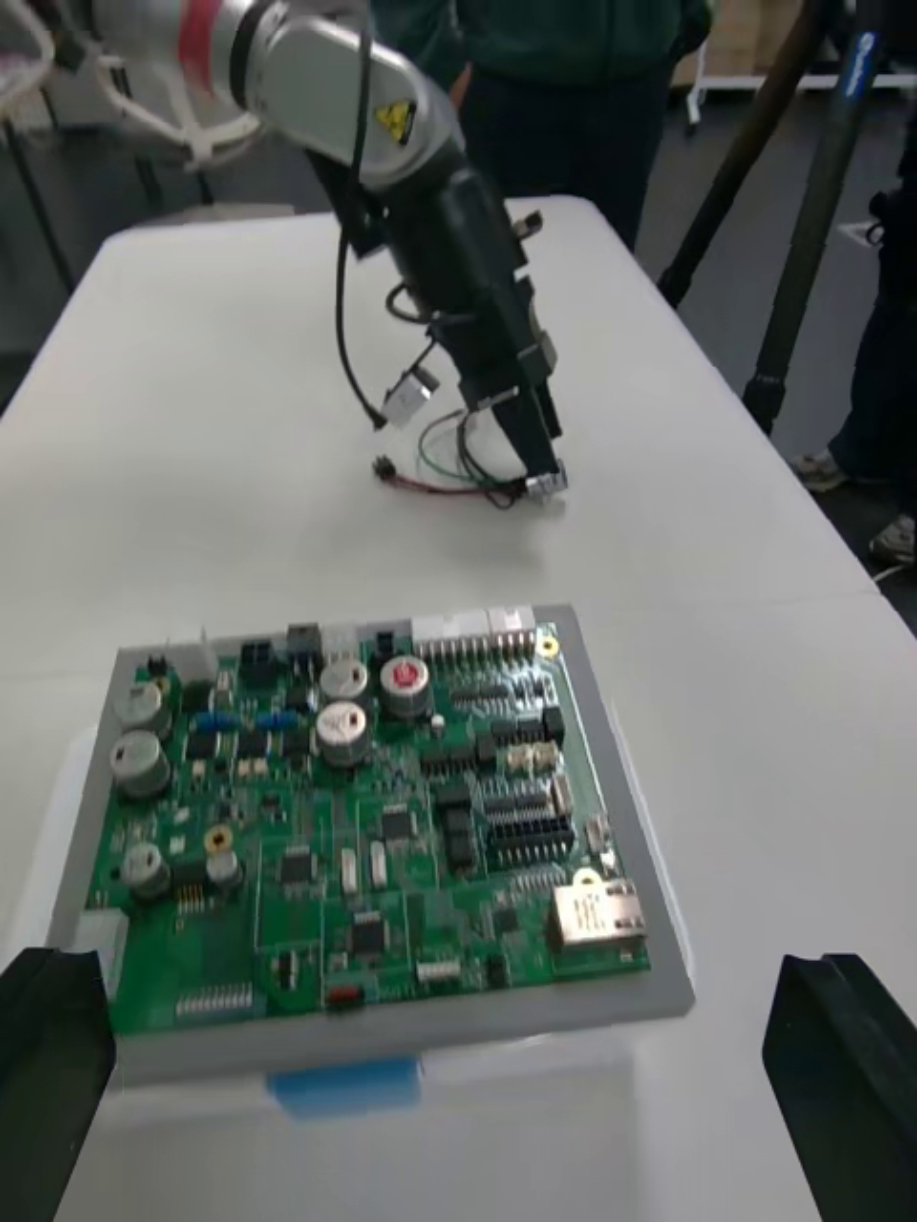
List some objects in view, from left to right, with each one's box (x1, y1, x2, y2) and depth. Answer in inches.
1. green circuit board: [86, 624, 650, 1035], 9.6 in
2. blue tape: [266, 1058, 420, 1119], 9.9 in
3. black tripod: [659, 0, 917, 433], 33.7 in
4. blue tape: [842, 32, 877, 99], 32.9 in

